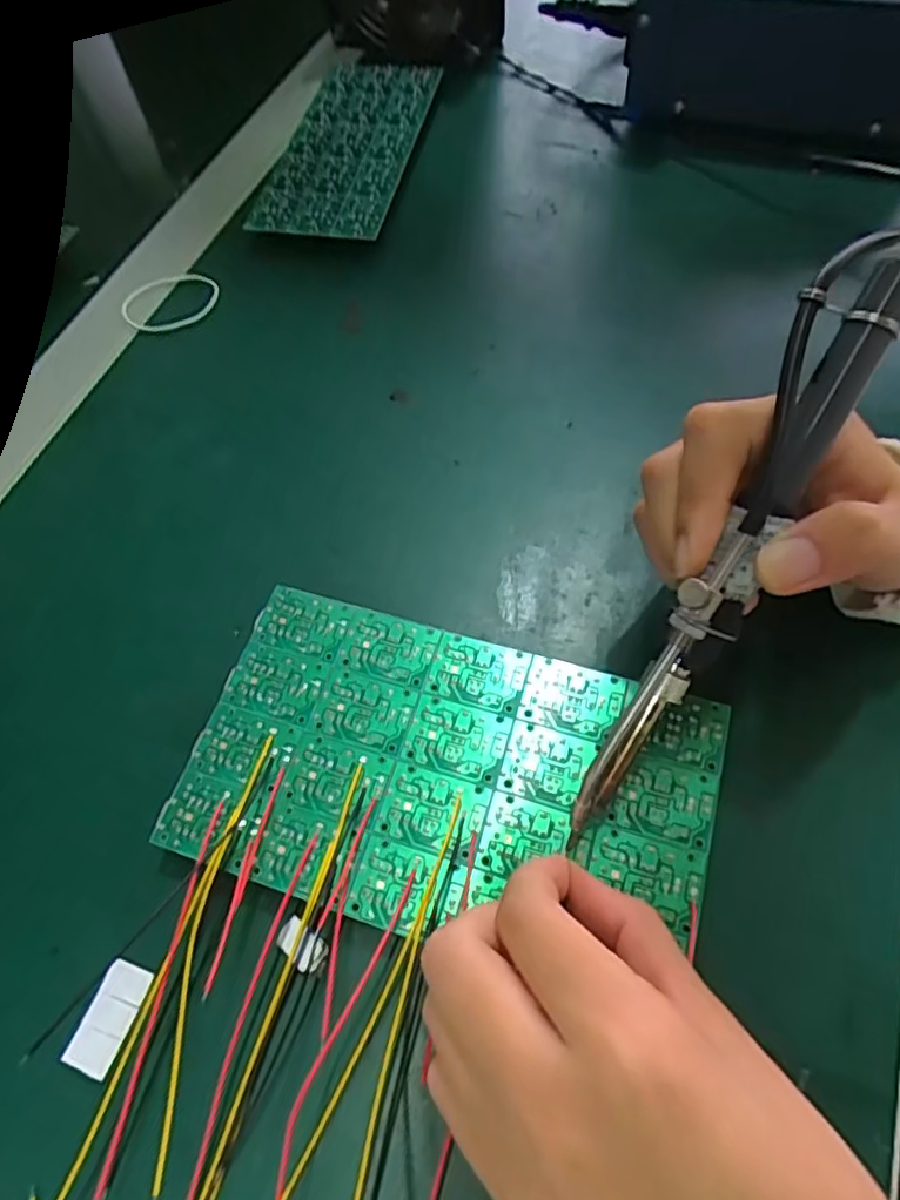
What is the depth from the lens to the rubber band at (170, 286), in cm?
37.6
